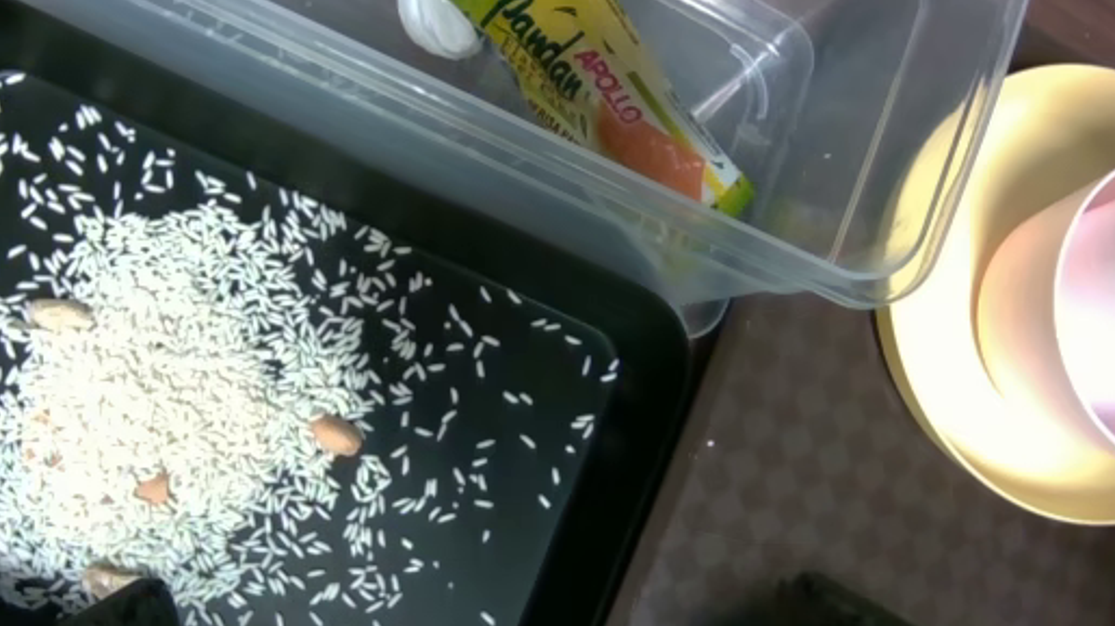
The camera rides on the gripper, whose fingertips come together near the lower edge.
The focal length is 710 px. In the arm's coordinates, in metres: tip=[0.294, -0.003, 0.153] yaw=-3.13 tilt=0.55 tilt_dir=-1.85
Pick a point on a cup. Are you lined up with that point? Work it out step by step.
Cup: pixel (1070, 280)
Going straight down, the gripper lands at: (391, 488)
Gap right in the image: about 0.259 m
Gap up in the image: about 0.080 m
Image right, in the arm's axes = (cos(yaw), sin(yaw)) = (cos(-3.13), sin(-3.13)) = (-1.000, -0.012)
Image up, in the arm's axes = (-sin(yaw), cos(yaw)) = (0.012, -1.000)
Move = gap right * image right + gap up * image up = 0.259 * (-1.000, -0.012) + 0.080 * (0.012, -1.000) = (-0.258, -0.083) m
Target = tip + move = (0.294, -0.003) + (-0.258, -0.083) = (0.036, -0.086) m
Distance to move = sqrt((-0.258)^2 + (-0.083)^2) = 0.271 m
Lined up (within 0.02 m)? 0.271 >= 0.02, so no
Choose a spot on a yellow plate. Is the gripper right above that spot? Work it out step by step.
Yellow plate: pixel (1077, 115)
Going straight down, the gripper lands at: (391, 488)
Gap right in the image: about 0.280 m
Gap up in the image: about 0.153 m
Image right, in the arm's axes = (cos(yaw), sin(yaw)) = (cos(-3.13), sin(-3.13)) = (-1.000, -0.012)
Image up, in the arm's axes = (-sin(yaw), cos(yaw)) = (0.012, -1.000)
Move = gap right * image right + gap up * image up = 0.280 * (-1.000, -0.012) + 0.153 * (0.012, -1.000) = (-0.278, -0.156) m
Target = tip + move = (0.294, -0.003) + (-0.278, -0.156) = (0.016, -0.159) m
Distance to move = sqrt((-0.278)^2 + (-0.156)^2) = 0.319 m
Lined up (within 0.02 m)? 0.319 >= 0.02, so no
